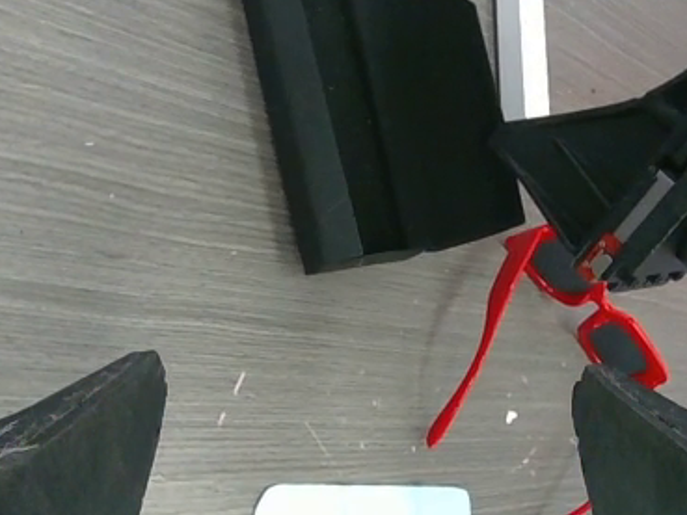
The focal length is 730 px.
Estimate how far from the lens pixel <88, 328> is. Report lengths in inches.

11.0 inches.

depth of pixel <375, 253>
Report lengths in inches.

13.6 inches.

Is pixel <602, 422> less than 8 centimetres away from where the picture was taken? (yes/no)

No.

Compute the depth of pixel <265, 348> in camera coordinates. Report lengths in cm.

32.7 centimetres.

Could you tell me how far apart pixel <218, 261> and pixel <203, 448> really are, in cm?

8.0 centimetres.

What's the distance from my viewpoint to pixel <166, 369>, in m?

0.295 metres.

